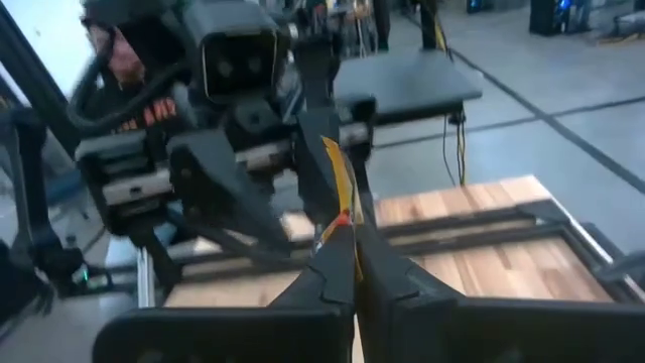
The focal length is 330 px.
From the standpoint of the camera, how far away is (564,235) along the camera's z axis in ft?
1.74

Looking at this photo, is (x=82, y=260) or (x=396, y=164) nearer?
(x=82, y=260)

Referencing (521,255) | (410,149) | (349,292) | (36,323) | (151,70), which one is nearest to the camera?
(349,292)

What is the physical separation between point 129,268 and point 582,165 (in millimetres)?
2389

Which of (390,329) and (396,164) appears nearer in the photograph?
(390,329)

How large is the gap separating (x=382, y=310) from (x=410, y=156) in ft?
8.36

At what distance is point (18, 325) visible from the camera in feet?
6.30

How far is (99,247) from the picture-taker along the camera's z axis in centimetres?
240.7

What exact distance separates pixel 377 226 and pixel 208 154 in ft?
1.71

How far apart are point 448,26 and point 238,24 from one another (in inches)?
236.92

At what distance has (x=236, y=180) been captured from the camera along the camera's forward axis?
16.1 cm

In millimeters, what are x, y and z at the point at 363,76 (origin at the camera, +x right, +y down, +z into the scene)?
(140, -343, 1042)

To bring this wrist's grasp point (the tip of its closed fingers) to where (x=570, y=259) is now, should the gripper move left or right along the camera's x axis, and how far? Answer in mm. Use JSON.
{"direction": "right", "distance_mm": 379}

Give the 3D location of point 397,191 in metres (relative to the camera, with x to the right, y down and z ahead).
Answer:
(0.521, 0.050, 2.181)

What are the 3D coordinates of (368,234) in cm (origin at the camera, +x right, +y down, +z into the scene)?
(1.4, 1.5, 9.6)

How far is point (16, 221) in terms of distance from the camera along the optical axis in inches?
24.78

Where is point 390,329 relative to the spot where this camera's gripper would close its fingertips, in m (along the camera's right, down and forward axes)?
(0.004, 0.011, -0.044)

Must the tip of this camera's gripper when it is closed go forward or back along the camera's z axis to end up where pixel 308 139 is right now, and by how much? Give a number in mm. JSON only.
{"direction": "forward", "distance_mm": 81}

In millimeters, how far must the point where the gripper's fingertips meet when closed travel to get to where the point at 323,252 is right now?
29

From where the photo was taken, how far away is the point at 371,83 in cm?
97.6

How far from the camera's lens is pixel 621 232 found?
1520 mm

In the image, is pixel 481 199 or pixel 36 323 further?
pixel 36 323

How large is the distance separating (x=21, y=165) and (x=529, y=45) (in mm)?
4784

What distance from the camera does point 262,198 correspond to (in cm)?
15.5

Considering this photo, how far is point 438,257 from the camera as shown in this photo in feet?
1.86

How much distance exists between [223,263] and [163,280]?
121 millimetres

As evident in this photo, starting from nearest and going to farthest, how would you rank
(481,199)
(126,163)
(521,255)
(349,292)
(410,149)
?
(349,292)
(126,163)
(521,255)
(481,199)
(410,149)
